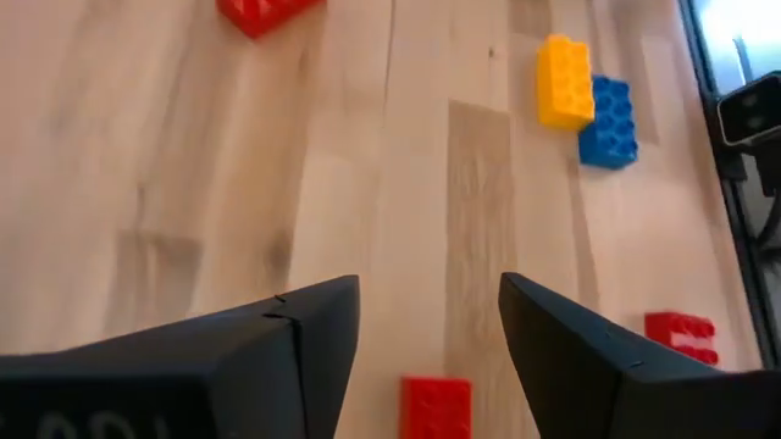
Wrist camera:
How wide is the yellow block near (565, 95), for grasping purposes?
1.4 in.

Sanity check: how long is the yellow block near (565, 95) really?
2.7 in.

how far away is the yellow block near (565, 95) from the camera in this shot
10.6 in.

How far off is the red studded block near (681, 331) from whoever took this picture?
9.3 in.

